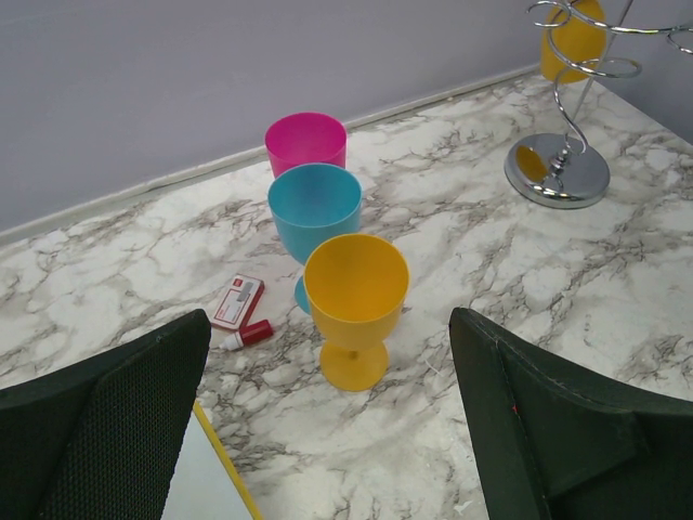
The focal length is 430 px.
Operator: Estimate the left/right move needed to align the gripper with the red marker at x=251, y=335. (Unit: cm) Positive means right.
Robot: -10.0
Operator: tool tip to the small red-and-white box at x=242, y=297, distance please
(Unit: cm)
Robot: 36.8
Operator: How much reach is still needed along the approach axis to get level with the red marker at x=251, y=335, in cm?
Robot: 16.0
